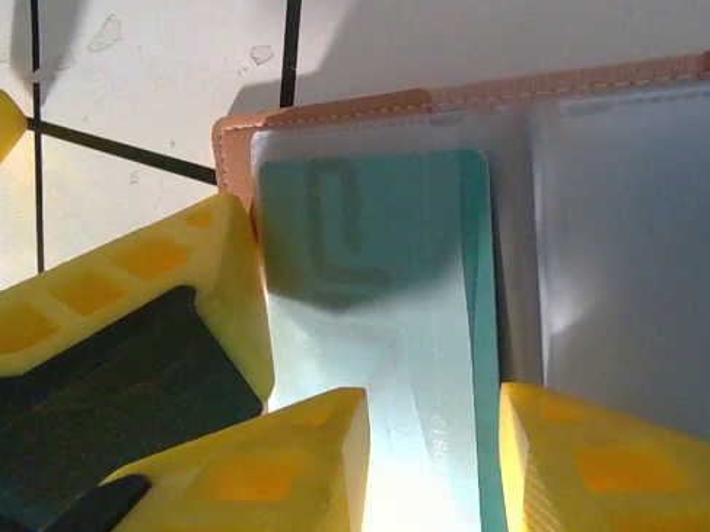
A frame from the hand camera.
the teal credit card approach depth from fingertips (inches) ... 0.9
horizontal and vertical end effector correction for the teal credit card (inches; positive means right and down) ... (-0.4, -0.6)
